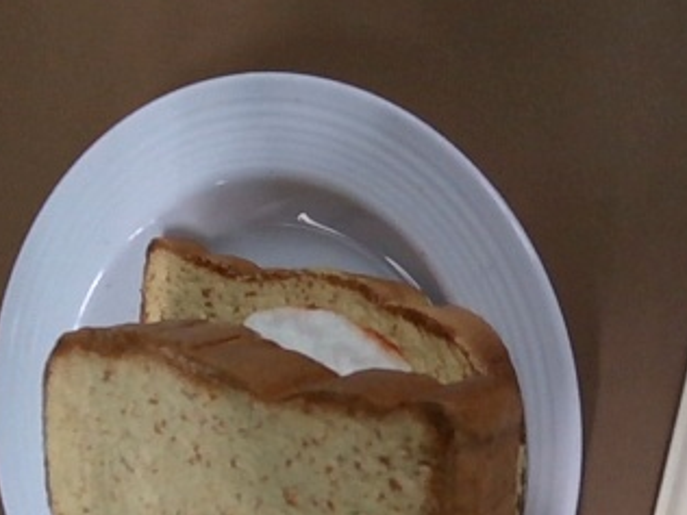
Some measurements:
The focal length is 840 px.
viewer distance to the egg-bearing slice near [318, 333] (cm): 24.2
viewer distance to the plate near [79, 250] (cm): 30.7
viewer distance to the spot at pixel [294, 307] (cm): 24.9
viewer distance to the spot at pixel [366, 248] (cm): 26.7
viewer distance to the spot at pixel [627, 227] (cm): 24.1
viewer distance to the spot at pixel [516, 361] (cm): 22.7
